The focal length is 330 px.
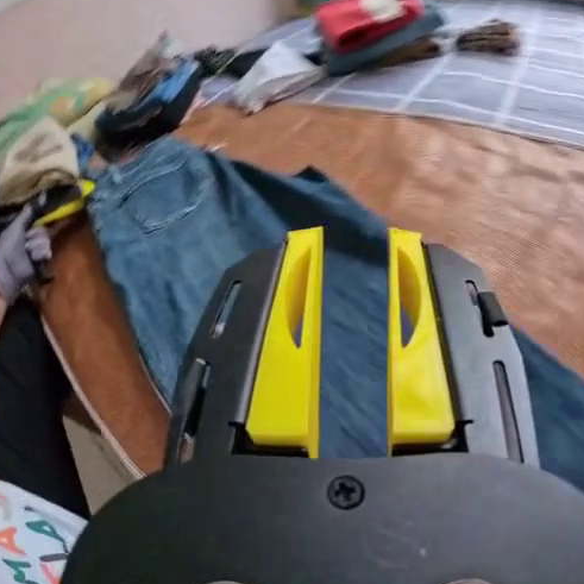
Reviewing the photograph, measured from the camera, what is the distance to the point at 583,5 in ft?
3.60

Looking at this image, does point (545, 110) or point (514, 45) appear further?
point (514, 45)

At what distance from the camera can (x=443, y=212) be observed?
531 mm

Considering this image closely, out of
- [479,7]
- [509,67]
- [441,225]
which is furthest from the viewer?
[479,7]

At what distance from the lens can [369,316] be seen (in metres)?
0.45

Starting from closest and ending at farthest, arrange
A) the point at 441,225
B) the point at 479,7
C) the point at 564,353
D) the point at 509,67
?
the point at 564,353, the point at 441,225, the point at 509,67, the point at 479,7

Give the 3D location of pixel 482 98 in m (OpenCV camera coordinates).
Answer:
(0.514, -0.538, 0.723)

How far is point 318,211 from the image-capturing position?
1.926ft

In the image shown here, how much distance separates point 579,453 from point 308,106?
3.455ft

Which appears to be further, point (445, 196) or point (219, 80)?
point (219, 80)

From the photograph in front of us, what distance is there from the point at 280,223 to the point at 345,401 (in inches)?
13.58

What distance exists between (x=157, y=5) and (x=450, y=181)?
2.10 metres

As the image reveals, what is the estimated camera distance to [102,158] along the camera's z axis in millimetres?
1113

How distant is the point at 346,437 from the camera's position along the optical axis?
371mm

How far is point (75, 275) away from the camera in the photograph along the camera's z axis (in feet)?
2.48

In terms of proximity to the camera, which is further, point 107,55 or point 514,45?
point 107,55

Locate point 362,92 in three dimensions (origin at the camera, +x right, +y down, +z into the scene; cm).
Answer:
(19.6, -61.8, 90.5)

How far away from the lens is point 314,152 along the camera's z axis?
0.76 m

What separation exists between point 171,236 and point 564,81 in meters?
1.22

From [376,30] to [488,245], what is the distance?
90.8 centimetres

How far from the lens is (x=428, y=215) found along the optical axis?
0.54m

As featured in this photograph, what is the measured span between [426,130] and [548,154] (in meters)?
0.30

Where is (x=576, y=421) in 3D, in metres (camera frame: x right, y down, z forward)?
(0.313, 0.168, 0.282)
